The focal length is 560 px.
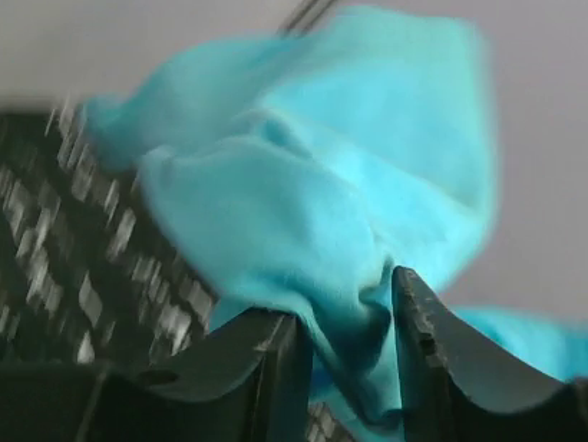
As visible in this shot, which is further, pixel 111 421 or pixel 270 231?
pixel 270 231

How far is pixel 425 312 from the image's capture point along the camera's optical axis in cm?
10.6

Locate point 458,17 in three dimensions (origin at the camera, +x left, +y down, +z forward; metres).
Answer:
(-0.236, -0.292, 0.773)

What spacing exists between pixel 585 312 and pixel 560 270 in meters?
0.064

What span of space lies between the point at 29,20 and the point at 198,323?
403 mm

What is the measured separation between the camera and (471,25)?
30.04 inches

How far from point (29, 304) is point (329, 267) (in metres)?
0.556

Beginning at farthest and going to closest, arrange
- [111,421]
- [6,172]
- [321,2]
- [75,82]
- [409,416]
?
[321,2] → [75,82] → [6,172] → [409,416] → [111,421]

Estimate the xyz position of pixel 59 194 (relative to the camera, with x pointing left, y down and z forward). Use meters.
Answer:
(0.278, -0.032, 0.704)

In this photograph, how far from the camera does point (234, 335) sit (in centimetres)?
9.6

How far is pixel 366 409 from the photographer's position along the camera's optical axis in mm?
128

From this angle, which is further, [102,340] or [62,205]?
[62,205]

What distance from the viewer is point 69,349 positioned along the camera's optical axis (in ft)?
1.978

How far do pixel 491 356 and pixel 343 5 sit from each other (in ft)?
2.872

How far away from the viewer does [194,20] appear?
0.809 metres

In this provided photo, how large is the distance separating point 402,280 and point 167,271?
0.646 metres

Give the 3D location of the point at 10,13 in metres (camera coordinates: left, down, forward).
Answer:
(0.304, -0.225, 0.634)

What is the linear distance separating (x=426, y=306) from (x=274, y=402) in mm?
41

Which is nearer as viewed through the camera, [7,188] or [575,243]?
[7,188]

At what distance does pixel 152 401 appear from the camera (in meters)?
0.043

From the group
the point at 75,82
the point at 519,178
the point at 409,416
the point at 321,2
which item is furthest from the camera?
the point at 321,2

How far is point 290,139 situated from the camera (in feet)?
0.464

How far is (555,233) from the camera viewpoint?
2.382ft
